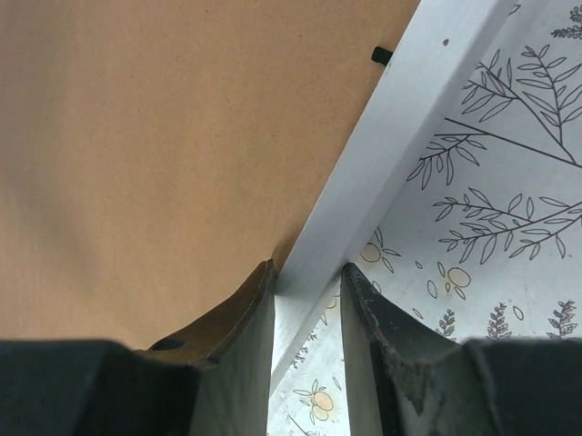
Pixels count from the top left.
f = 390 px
Could you estimate how far point 462,124 is from the camera? Use centimeters.
=> Maybe 12.5cm.
Checking: how far is point 459,216 from my camera right now? Use centimeters.
=> 13.2cm or so.
Which of these is closer to the viewer: point 511,275 or point 374,253?
=> That's point 511,275.
How far back from the lens is point 445,121? Use centimeters.
=> Close to 12.8cm.
Checking: how far is point 462,124 from point 374,253? Use centimeters.
=> 5.7cm
What depth would a depth sensor at the camera report for point 344,313? Use centimeters.
=> About 12.9cm from the camera.
please estimate depth for point 334,68
Use centimeters.
=> 12.3cm or so.
